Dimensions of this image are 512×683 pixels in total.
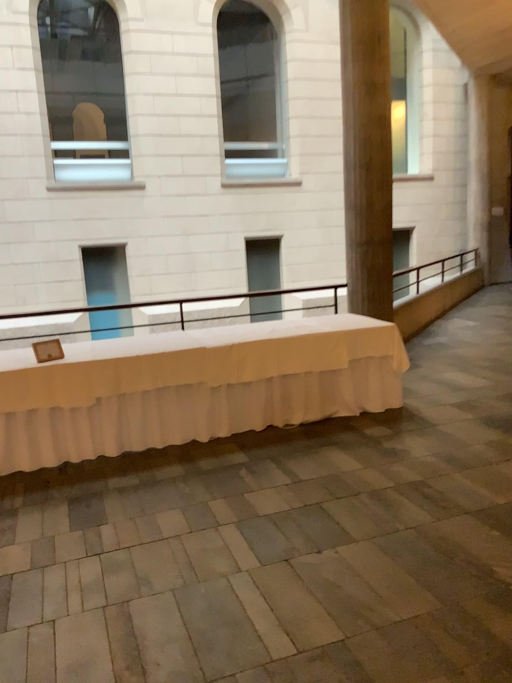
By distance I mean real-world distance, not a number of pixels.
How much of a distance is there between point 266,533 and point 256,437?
143 cm

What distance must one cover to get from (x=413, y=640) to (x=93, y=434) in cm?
270

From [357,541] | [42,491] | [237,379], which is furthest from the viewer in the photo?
[237,379]

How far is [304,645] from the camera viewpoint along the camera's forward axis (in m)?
2.15

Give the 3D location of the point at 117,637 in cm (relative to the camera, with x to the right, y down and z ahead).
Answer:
(-54, 120, 225)

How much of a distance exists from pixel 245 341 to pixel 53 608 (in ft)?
7.90

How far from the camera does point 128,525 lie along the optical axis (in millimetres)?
3146

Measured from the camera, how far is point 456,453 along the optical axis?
3.86m

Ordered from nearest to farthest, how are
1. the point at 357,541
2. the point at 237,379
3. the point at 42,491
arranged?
the point at 357,541, the point at 42,491, the point at 237,379

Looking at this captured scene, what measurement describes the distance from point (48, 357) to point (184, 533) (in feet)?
6.41

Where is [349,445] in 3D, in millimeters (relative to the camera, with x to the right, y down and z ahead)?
(684, 807, 4125)

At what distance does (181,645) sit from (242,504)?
3.80 feet

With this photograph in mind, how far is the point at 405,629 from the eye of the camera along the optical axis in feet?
7.20

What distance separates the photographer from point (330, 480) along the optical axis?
140 inches

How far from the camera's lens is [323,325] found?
4820mm

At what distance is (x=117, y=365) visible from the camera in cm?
412

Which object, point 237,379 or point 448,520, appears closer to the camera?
point 448,520

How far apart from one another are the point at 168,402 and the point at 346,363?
151 centimetres

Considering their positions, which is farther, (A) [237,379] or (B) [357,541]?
(A) [237,379]

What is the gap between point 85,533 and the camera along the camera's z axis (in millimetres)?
3088

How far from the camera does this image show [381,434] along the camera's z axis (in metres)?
4.30

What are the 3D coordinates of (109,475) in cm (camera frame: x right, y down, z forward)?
(-98, 95, 384)
